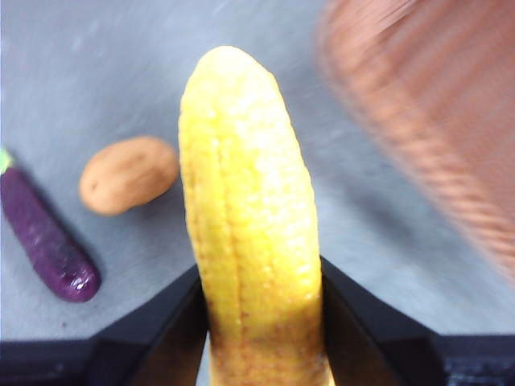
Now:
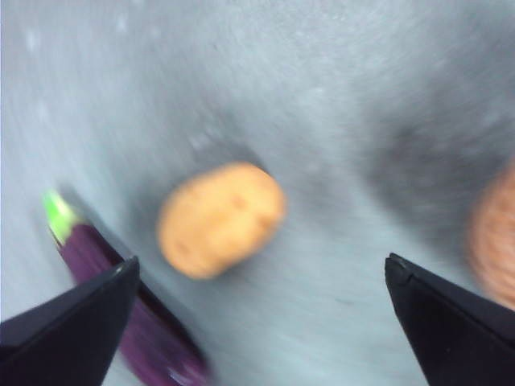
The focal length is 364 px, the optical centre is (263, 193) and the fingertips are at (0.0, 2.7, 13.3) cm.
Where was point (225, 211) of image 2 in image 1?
[130, 160]
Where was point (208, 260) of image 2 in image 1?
[113, 196]
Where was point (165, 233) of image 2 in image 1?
[84, 181]
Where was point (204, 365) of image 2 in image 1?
[98, 280]
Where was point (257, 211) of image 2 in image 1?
[154, 163]
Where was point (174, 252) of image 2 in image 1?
[87, 193]
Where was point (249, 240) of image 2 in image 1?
[145, 184]
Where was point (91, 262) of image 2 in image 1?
[21, 198]
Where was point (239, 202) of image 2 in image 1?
[142, 156]
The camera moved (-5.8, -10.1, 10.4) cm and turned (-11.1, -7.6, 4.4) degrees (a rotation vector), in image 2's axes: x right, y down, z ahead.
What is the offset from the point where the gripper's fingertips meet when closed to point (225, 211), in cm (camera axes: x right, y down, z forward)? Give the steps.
In image 1: (130, 160)
Lens distortion: small
With the camera's turn undone = (130, 160) rotated by (11.1, 7.6, -4.4) degrees = (174, 98)
Parallax in y = 98 - 211 = -113 px
Pixels from centre = 98 - 193 = -95 px
Depth = (focal length * move down - pixels from centre * move ahead) / parallax = (364 * (-10.1) - (-95) * 10.4) / (-113) = (-3676.4 - (-988)) / (-113) = -2688.4 / (-113) = 23.8 cm
Right of the camera = (x - centre x) * depth / focal length = (225 - 263) * 23.8 / 364 = -2.5 cm
Down from the camera = (y - centre y) * depth / focal length = (211 - 193) * 23.8 / 364 = 1.2 cm
From the fingertips = (right, down, depth) - fingertips = (-2.5, 1.2, 23.8) - (0.0, 2.7, 13.3) = (-2.5, -1.5, 10.5) cm
Between the fingers? no
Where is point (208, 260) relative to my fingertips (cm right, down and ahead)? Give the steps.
In image 1: (113, 196)
Lens distortion: small
With the camera's turn undone = (113, 196) rotated by (11.1, 7.6, -4.4) degrees = (163, 136)
Parallax in y = 136 - 260 = -124 px
Pixels from centre = 136 - 193 = -57 px
Depth = (focal length * move down - pixels from centre * move ahead) / parallax = (364 * (-10.1) - (-57) * 10.4) / (-124) = (-3676.4 - (-592.8)) / (-124) = -3083.6 / (-124) = 24.9 cm
Right of the camera = (x - centre x) * depth / focal length = (208 - 263) * 24.9 / 364 = -3.8 cm
Down from the camera = (y - centre y) * depth / focal length = (260 - 193) * 24.9 / 364 = 4.6 cm
From the fingertips = (right, down, depth) - fingertips = (-3.8, 4.6, 24.9) - (0.0, 2.7, 13.3) = (-3.8, 1.9, 11.6) cm
Between the fingers? no
